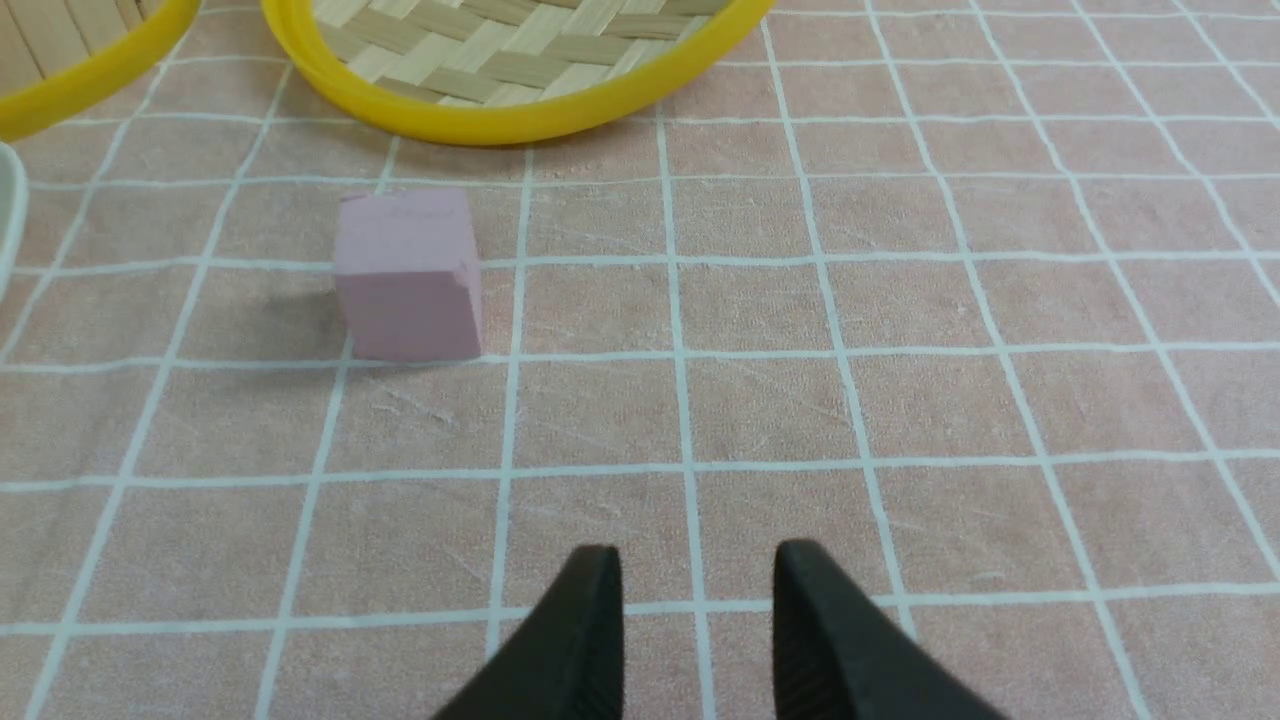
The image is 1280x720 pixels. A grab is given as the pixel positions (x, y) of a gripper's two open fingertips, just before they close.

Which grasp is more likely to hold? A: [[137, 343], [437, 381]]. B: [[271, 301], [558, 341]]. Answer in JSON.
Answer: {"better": "B", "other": "slips"}

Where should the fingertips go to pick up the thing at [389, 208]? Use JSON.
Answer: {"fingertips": [[317, 306], [517, 290]]}

